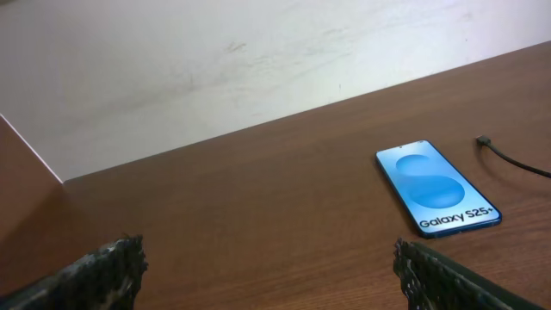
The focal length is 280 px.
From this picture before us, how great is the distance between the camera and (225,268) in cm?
31.5

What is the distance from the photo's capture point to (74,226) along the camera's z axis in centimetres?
49.2

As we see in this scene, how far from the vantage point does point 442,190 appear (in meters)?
0.308

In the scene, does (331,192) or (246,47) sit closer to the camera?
(331,192)

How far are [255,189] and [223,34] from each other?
31.9 centimetres

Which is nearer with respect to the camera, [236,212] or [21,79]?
[236,212]

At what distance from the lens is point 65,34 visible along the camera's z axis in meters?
0.536

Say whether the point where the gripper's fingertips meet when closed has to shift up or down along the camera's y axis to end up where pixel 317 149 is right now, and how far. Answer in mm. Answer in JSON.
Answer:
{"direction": "up", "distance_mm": 44}

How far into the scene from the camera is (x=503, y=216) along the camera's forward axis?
269 millimetres

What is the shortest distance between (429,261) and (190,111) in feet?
1.964

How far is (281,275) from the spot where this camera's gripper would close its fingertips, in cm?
21.1

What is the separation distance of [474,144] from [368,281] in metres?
0.249

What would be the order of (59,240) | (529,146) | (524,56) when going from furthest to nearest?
(524,56) → (59,240) → (529,146)

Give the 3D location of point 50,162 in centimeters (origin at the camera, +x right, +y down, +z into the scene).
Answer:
(-54.8, 1.6, 67.1)

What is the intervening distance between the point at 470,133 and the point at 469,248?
205mm

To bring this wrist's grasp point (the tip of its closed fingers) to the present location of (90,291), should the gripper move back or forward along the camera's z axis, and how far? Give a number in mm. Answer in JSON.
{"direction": "back", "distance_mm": 21}

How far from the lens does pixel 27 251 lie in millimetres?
468

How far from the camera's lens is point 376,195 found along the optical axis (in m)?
0.342

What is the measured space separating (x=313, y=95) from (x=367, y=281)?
43.1 centimetres

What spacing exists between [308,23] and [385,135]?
0.265 metres

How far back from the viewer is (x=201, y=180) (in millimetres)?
501

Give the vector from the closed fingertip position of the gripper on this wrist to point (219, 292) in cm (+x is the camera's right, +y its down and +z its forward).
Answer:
(-5.8, 10.9, 19.6)

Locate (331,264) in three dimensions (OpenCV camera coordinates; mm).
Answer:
(55, 110, 280)

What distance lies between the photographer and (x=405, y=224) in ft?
0.965

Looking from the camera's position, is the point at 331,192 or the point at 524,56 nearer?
the point at 331,192

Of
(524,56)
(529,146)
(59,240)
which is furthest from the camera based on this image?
(524,56)

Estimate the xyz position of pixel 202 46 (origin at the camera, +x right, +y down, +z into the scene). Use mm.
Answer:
(-146, -216, 553)
